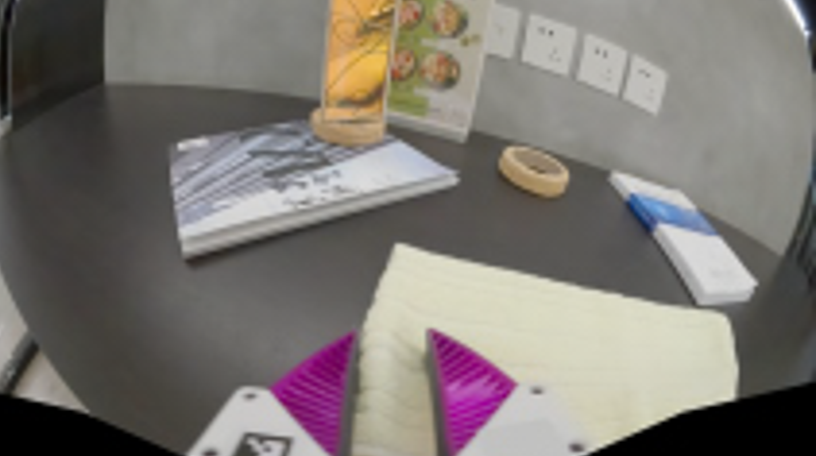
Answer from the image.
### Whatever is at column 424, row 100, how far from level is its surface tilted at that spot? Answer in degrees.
87

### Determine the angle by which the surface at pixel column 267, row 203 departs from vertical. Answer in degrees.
86

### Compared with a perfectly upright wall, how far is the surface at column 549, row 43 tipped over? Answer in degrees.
2

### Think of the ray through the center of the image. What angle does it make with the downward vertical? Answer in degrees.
55

